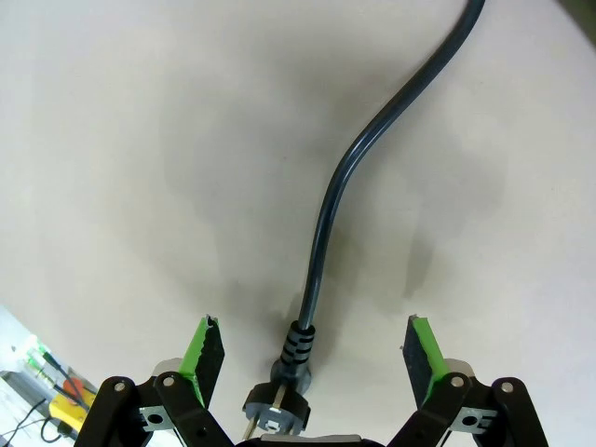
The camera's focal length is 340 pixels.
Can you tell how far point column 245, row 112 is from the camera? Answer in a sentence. The camera sees point column 245, row 112 at a depth of 13.5 cm.
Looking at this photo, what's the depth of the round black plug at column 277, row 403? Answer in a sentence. Measured from the camera, the round black plug at column 277, row 403 is 15.8 cm away.
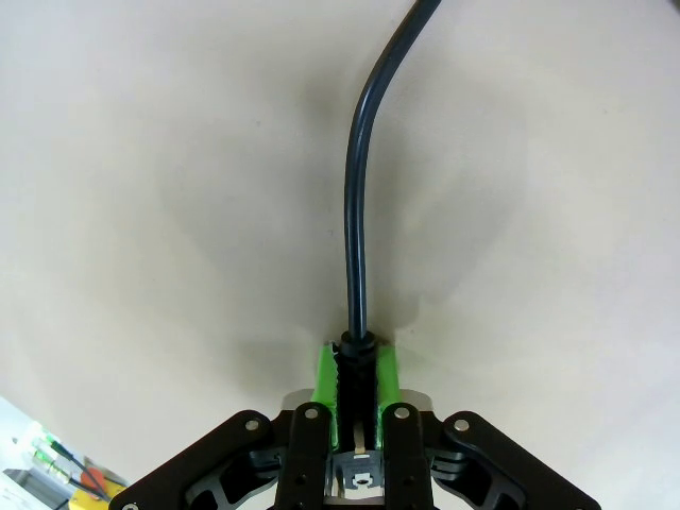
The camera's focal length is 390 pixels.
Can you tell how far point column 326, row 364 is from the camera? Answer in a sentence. The camera sees point column 326, row 364 at a depth of 12.7 cm.
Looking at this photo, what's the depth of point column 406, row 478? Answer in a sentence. Measured from the camera, point column 406, row 478 is 7.4 cm away.
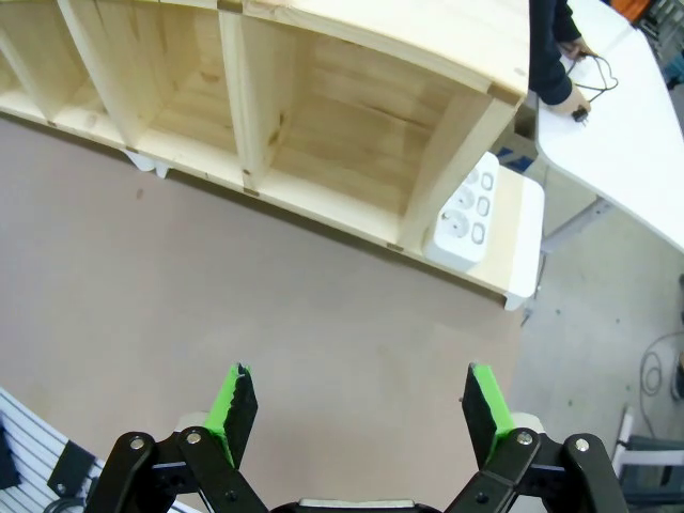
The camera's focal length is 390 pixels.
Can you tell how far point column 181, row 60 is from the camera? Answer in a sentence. The camera sees point column 181, row 60 at a depth of 46.2 cm.
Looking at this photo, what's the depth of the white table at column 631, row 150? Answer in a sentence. Measured from the camera, the white table at column 631, row 150 is 73.8 cm away.
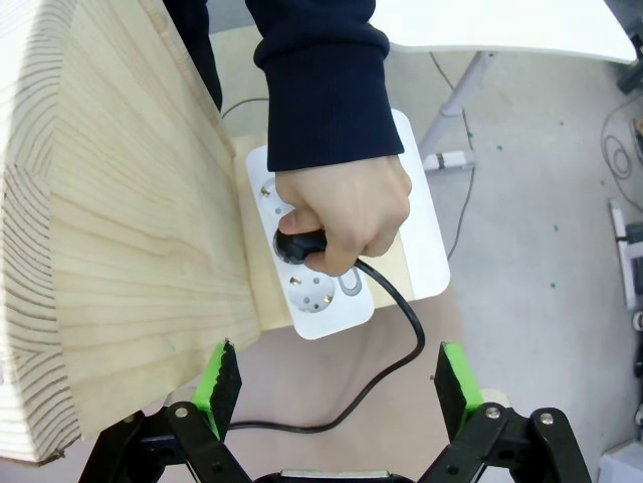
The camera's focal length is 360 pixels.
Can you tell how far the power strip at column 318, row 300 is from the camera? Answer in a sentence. The camera sees the power strip at column 318, row 300 at a depth of 29.3 cm.
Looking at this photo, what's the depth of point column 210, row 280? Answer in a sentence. Measured from the camera, point column 210, row 280 is 20.1 cm away.
